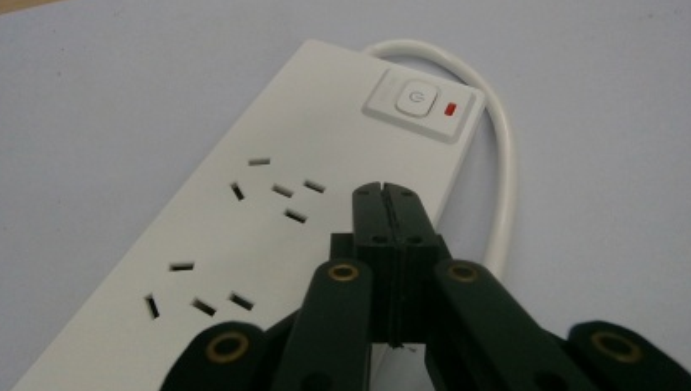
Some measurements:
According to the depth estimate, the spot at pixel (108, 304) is 0.107 meters from the camera.
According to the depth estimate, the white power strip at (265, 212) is 0.122 meters from the camera.
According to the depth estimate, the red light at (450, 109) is 0.141 meters from the camera.
